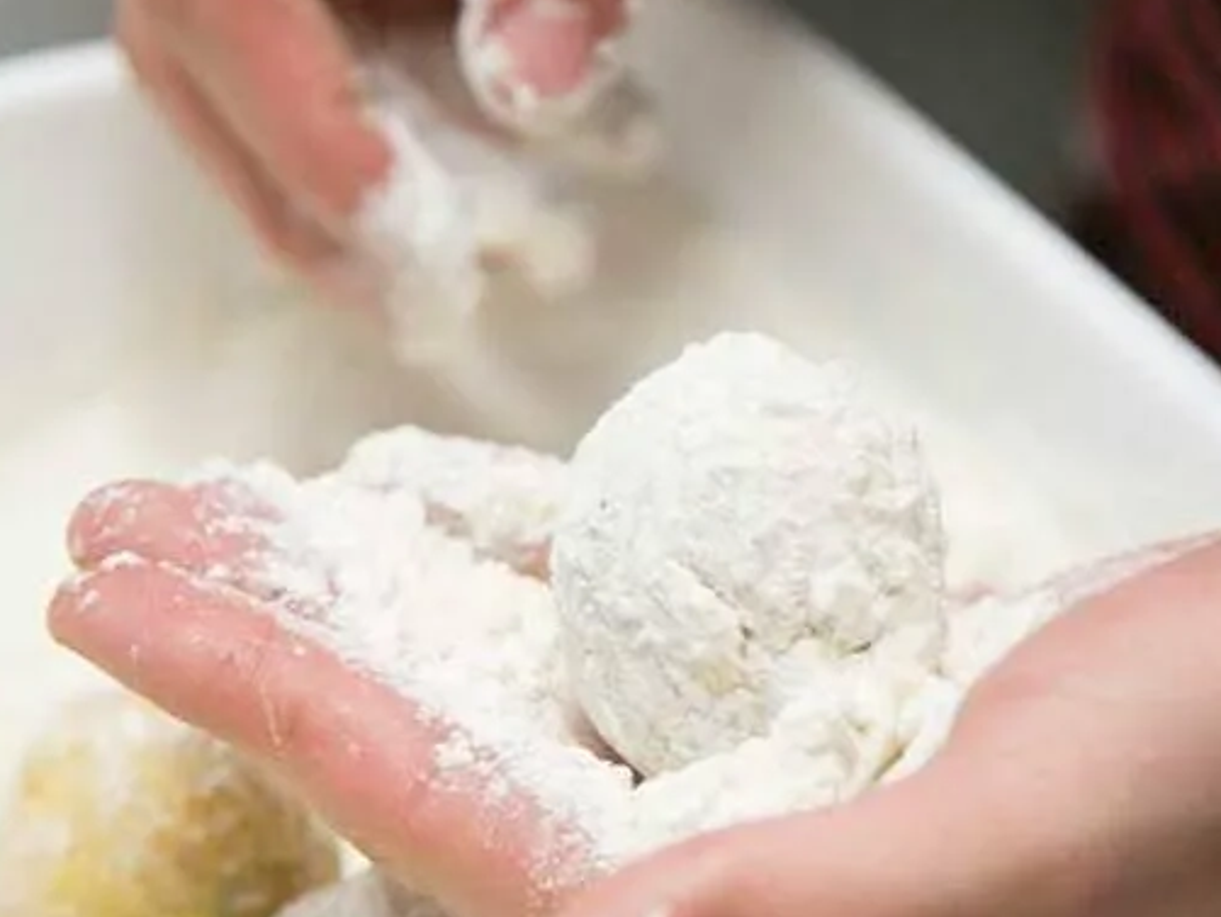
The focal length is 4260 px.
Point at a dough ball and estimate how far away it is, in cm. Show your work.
Position in the image: (740, 553)
Edges: (604, 738), (859, 392)
Span in the image = √((859 - 604)² + (738 - 392)²) = 430 px
Real span ≈ 5.0 cm
Depth = focal length × real span / span in the image = 4260 × 5.0 / 430 = 49.5 cm
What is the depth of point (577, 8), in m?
0.603
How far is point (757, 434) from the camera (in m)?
0.497
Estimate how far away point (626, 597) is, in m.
0.500
